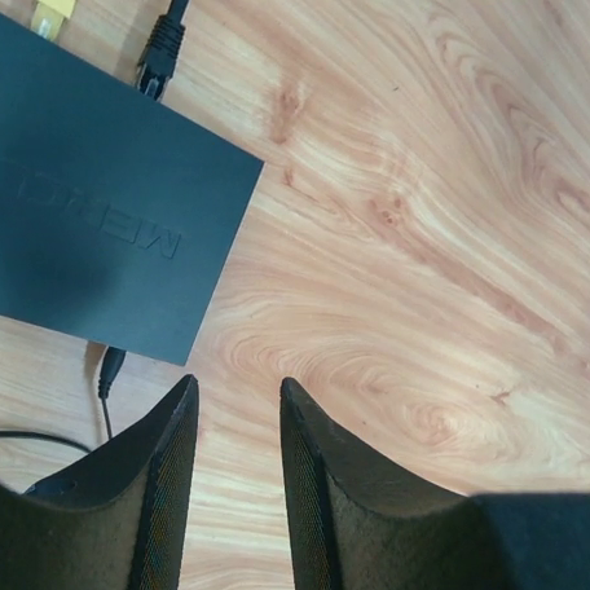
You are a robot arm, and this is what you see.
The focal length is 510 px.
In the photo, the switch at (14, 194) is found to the left of the gripper.
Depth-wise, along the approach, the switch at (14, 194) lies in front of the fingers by 68 millimeters.
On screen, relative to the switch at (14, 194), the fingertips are lower.
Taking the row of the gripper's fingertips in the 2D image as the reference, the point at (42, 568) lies below it.
